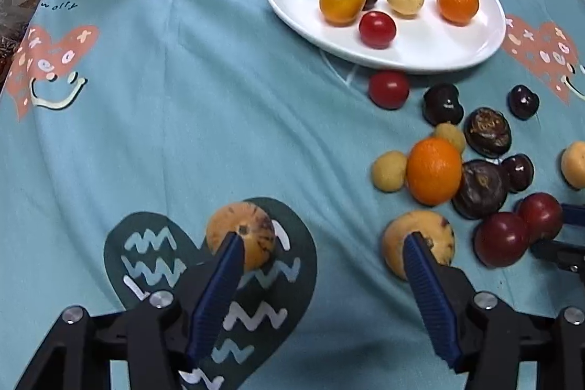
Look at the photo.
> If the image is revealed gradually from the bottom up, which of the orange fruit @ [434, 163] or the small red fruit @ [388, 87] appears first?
The orange fruit.
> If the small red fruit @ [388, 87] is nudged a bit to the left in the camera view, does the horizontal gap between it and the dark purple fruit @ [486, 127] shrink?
No.
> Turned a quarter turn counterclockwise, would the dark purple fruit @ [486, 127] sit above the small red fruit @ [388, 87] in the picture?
Yes.
